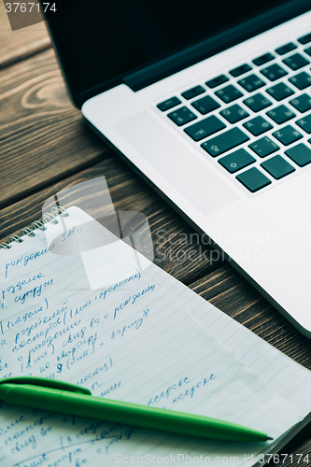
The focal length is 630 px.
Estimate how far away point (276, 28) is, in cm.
45.6
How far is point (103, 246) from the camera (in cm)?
37.8
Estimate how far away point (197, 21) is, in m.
0.427
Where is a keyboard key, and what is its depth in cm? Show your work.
Location: (224, 142)
Opposite edges: (204, 149), (245, 134)
Size in pixels = √((245 − 204)² + (149 − 134)²) = 44 px
True size ≈ 2.7 cm
Depth = focal length × true size ÷ size in pixels = 630 × 2.7 ÷ 44 = 38.7 cm
